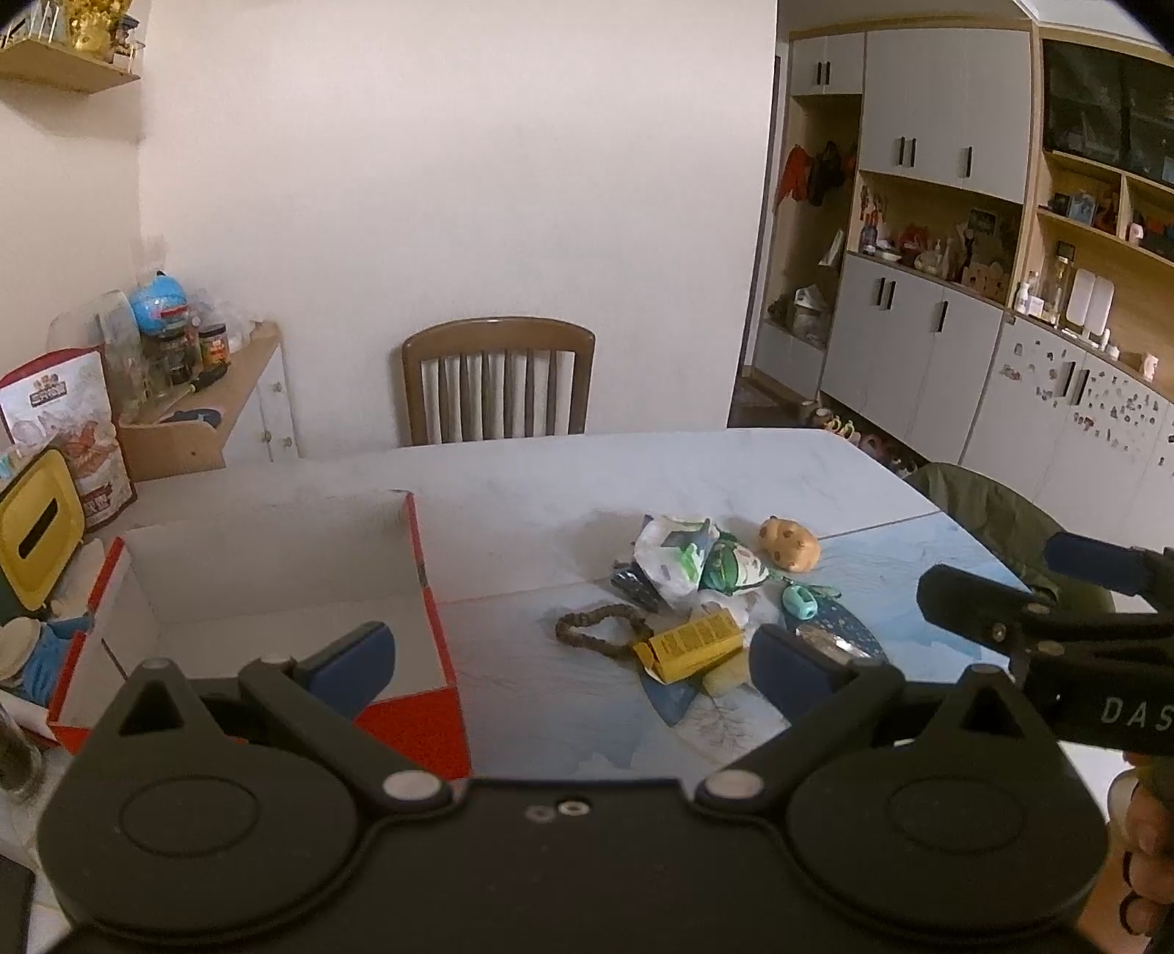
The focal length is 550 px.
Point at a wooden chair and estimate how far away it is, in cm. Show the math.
Location: (500, 381)
Edges: (402, 385), (591, 372)
Span in pixels = √((591 - 402)² + (385 - 372)²) = 189 px
True span ≈ 44.0 cm
Depth = focal length · true span / span in pixels = 550 · 44.0 / 189 = 128.0 cm
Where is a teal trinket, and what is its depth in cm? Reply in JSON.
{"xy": [800, 602], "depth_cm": 47.9}
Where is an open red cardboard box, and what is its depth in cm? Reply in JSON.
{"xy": [434, 624], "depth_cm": 31.9}
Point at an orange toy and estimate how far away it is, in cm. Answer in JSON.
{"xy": [789, 544], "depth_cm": 52.6}
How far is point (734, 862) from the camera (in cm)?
4.7
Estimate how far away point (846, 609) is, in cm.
50.2
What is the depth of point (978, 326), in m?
1.723
